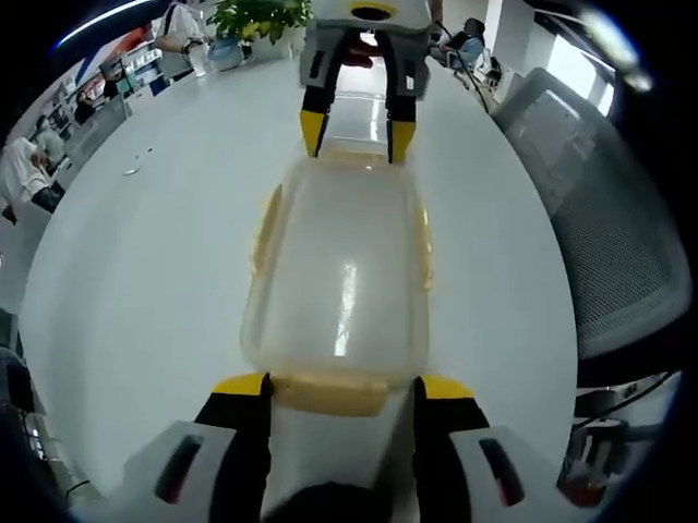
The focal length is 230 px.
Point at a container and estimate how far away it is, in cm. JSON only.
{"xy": [335, 321], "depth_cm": 13.6}
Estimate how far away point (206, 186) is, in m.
0.190
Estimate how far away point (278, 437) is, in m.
0.104
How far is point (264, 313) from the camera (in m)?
0.137
